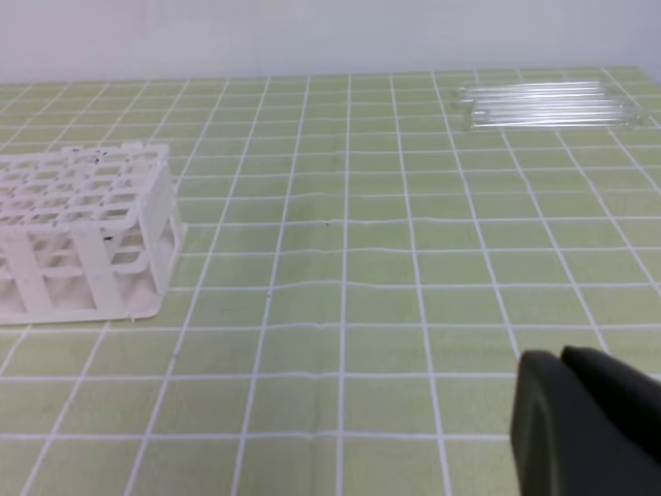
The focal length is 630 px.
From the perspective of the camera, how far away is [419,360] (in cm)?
34.1

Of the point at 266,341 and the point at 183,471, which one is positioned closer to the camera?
the point at 183,471

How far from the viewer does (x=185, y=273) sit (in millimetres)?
416

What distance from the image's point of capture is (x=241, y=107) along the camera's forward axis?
66.1cm

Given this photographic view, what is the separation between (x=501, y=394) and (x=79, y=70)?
646 mm

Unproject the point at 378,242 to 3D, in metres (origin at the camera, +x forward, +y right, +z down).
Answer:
(0.438, 0.041, -0.017)

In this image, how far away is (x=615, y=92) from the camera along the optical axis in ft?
2.141

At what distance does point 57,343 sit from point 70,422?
0.066 meters

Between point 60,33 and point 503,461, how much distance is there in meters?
0.685

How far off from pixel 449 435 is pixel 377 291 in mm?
116

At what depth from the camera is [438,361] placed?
33.9 cm

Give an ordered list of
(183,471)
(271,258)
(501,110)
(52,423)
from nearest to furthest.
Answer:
(183,471) < (52,423) < (271,258) < (501,110)

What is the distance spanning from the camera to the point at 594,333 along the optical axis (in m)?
0.353

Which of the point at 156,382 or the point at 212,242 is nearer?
the point at 156,382

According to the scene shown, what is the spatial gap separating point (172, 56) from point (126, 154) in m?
0.374

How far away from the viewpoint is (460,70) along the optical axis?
728mm

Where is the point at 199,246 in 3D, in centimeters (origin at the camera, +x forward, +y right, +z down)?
(44.3, -8.4, -1.4)

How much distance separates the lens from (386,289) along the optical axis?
0.393 m

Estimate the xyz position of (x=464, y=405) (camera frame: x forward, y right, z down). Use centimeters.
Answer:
(31.2, 7.2, 6.9)

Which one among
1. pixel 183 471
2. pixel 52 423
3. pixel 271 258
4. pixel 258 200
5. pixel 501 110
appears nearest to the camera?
pixel 183 471

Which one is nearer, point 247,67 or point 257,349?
point 257,349

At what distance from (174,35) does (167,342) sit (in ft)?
1.589

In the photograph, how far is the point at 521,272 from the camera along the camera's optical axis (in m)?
0.402
